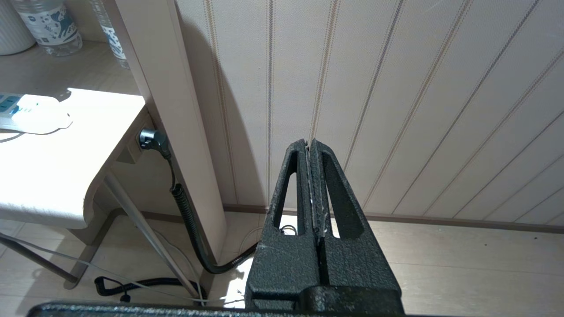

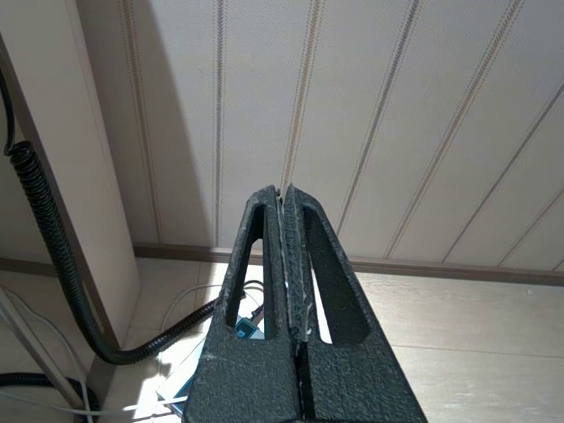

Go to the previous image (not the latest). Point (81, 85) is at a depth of 49 cm.
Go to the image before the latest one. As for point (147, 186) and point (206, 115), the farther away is point (147, 186).
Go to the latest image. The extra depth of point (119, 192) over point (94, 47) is 14 cm.
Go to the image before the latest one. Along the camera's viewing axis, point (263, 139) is 90 cm out.
